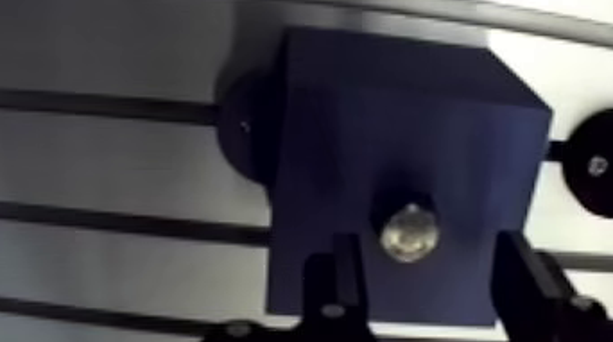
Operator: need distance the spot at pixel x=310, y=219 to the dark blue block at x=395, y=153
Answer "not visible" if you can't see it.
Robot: ~30 mm
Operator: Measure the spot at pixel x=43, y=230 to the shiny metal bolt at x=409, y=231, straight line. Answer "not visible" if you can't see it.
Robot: ~165 mm
